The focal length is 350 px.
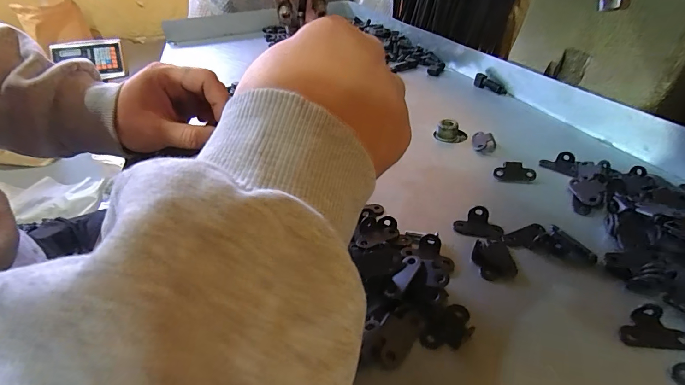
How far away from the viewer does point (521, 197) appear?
0.807 feet

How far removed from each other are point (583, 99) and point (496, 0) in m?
0.982

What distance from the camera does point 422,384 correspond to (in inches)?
5.82

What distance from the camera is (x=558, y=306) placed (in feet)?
0.569

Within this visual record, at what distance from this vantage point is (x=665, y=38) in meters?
0.255

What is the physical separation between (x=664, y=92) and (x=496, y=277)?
0.209 meters

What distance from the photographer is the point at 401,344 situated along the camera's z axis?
158 mm

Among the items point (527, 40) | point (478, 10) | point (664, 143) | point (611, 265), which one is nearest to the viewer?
point (611, 265)

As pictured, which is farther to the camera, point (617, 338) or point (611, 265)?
point (611, 265)

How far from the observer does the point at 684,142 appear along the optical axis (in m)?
0.239

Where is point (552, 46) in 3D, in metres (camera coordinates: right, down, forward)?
(0.210, -0.147, 0.354)

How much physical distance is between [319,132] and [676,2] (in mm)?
282

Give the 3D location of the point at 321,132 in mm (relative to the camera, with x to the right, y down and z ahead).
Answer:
(-8, -23, 137)

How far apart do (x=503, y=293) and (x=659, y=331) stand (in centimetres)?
6.5

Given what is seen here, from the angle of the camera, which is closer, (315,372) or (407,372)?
(315,372)

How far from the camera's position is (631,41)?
277 millimetres

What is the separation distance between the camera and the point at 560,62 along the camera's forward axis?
13.30 inches

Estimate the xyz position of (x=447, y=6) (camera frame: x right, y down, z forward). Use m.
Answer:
(0.335, -0.592, 1.125)

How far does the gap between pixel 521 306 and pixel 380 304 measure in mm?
70

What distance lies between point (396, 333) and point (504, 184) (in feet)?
0.499

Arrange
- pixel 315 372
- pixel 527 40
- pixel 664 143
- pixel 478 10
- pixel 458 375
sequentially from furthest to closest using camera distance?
pixel 478 10
pixel 527 40
pixel 664 143
pixel 458 375
pixel 315 372

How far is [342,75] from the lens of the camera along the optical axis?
14.8 cm

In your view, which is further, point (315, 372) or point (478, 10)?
point (478, 10)
